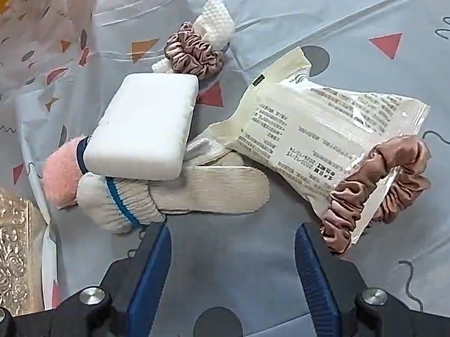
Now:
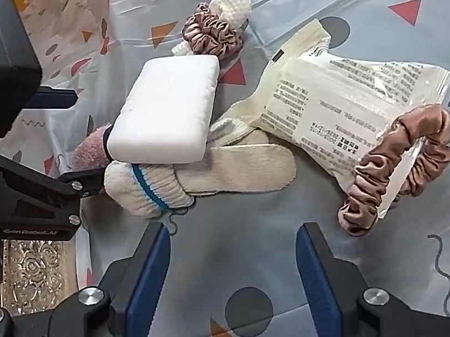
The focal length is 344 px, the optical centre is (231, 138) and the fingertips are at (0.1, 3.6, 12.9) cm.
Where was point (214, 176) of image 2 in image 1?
[188, 195]
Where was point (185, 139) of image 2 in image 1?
[162, 155]
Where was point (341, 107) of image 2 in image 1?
[319, 134]
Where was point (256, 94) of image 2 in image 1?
[234, 116]
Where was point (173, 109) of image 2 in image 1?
[151, 125]
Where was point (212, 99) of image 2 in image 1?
[190, 119]
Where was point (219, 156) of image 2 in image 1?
[194, 175]
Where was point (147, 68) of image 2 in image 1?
[127, 83]
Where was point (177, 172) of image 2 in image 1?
[151, 188]
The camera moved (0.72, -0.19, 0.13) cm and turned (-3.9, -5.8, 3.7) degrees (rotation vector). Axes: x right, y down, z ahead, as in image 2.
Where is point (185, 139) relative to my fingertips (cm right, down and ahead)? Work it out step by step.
Same point in image 1: (162, 155)
Lens distortion: small
With the camera's turn undone = (162, 155) rotated by (3.9, 5.8, -3.7) degrees = (198, 135)
Shift in x = 198 − 185 = 13 px
Pixels from centre = 198 − 231 = -33 px
Depth = (focal length × move right − pixels from centre × move ahead) / shift = (344 × 0.72 − (-33) × 0.13) / 13 = (247.68 − (-4.29)) / 13 = 251.97 / 13 = 19.4 cm
Right of the camera = (x − centre x) × depth / focal length = (185 − 231) × 19.4 / 344 = -2.6 cm
Down from the camera = (y − centre y) × depth / focal length = (139 − 138) × 19.4 / 344 = 0.1 cm
From the fingertips = (right, down, depth) − fingertips = (-2.6, 0.1, 19.4) − (0.1, 3.6, 12.9) = (-2.7, -3.5, 6.5) cm
Between the fingers? no
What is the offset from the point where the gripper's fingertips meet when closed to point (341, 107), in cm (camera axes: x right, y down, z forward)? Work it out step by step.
Same point in image 1: (319, 134)
Lens distortion: too large to triangulate
Estimated depth ≈ 17.3 cm
Right of the camera ≈ 5.7 cm
Down from the camera ≈ -1.6 cm
From the fingertips = (right, down, depth) − fingertips = (5.7, -1.6, 17.3) − (0.1, 3.6, 12.9) = (5.6, -5.2, 4.4) cm
Between the fingers? no
